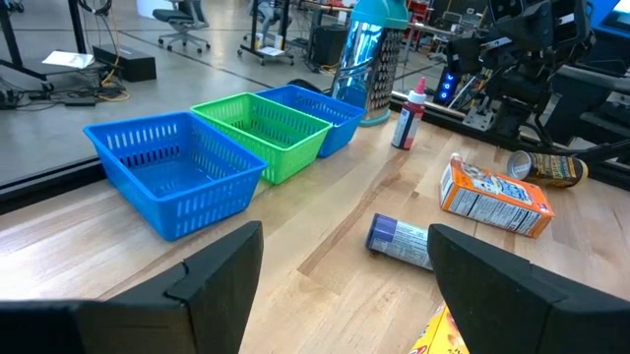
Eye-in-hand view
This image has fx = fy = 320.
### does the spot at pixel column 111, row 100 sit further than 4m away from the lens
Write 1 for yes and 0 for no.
0

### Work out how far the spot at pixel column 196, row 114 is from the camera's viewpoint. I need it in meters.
0.444m

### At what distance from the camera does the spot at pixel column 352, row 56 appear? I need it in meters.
0.598m

